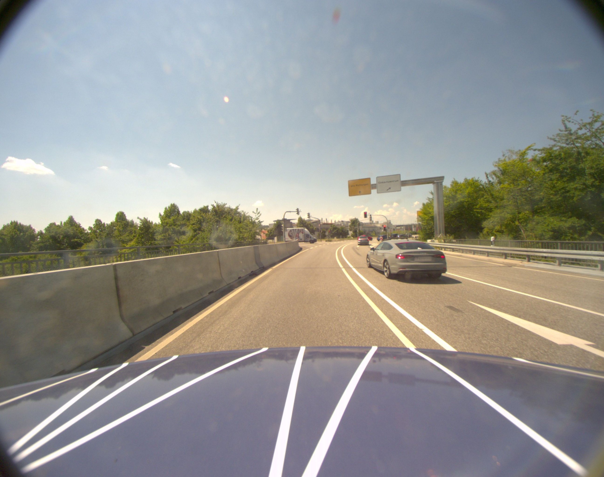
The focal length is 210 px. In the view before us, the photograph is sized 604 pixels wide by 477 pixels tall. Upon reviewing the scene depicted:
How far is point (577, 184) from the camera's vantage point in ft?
42.1

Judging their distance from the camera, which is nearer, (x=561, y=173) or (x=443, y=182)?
(x=561, y=173)

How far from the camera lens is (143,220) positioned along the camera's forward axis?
3352cm

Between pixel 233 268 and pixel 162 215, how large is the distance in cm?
3726

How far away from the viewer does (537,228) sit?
14.3 metres

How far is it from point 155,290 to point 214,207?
2564cm

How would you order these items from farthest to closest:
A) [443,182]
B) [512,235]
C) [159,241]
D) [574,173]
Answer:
[159,241] > [443,182] > [512,235] > [574,173]

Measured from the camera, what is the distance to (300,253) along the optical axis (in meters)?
21.3

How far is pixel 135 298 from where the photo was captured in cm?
356

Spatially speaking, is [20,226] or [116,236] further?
[20,226]

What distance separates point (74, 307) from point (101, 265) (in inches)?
172

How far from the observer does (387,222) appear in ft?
143

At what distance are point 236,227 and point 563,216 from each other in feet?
84.9

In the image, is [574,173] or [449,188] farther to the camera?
[449,188]

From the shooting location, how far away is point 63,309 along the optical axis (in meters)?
2.54

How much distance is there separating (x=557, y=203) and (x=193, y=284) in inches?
987

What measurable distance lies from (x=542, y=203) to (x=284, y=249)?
63.1 ft

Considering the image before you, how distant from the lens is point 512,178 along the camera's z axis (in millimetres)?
16283

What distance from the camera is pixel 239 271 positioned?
8.18 meters

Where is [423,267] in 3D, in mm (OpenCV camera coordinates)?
(3217, 699, 5686)

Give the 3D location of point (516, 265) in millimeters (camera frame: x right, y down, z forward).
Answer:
(10202, 1160, 10134)

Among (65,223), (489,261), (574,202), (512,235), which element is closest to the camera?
(489,261)

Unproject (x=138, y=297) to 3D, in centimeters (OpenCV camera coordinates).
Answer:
(-281, 96, 362)
